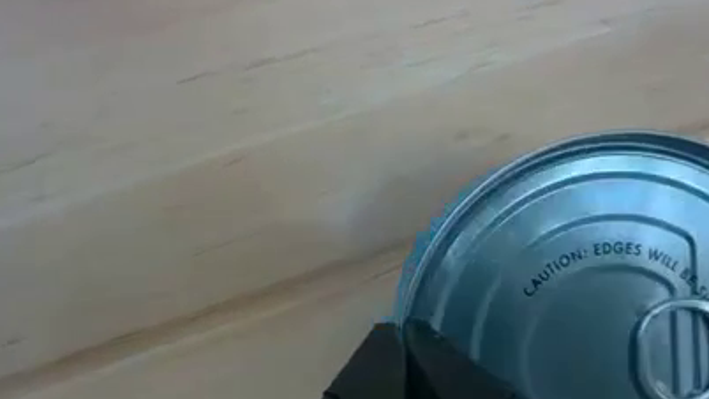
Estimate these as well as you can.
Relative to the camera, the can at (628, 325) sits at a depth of 10.4 centimeters.
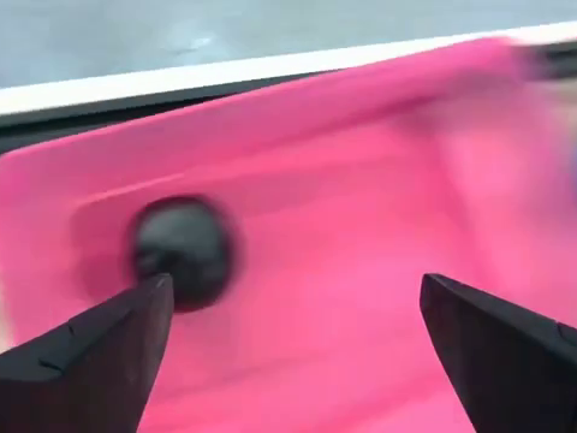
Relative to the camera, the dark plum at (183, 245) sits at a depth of 16.2 centimeters.
